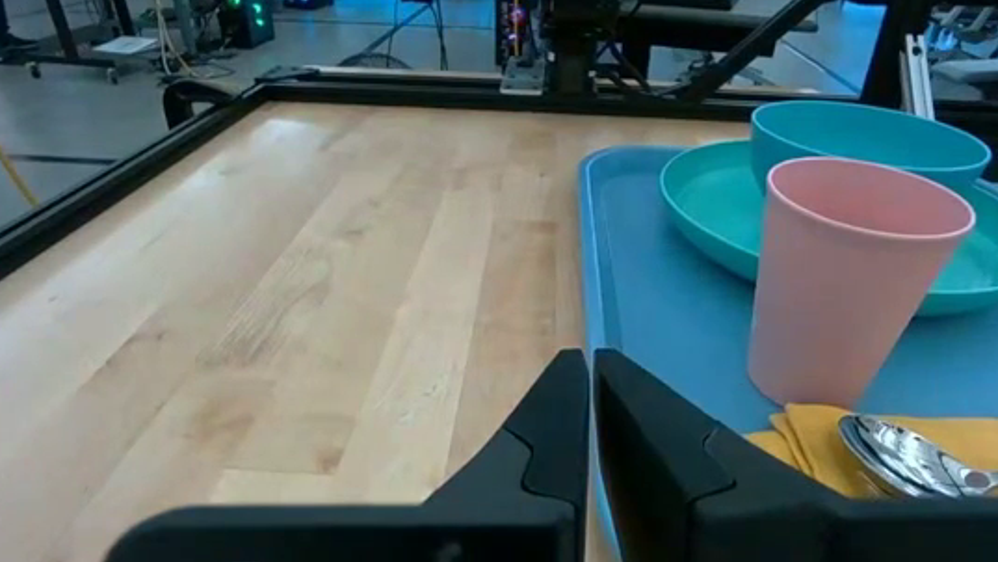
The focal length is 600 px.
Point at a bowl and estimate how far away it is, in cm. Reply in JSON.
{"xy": [904, 142], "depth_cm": 45.2}
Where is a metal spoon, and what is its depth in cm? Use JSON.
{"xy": [917, 469], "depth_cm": 25.7}
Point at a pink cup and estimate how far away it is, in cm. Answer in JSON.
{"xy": [826, 347], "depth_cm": 28.0}
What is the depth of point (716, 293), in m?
0.393
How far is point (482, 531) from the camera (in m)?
0.035
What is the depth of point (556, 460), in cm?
6.6
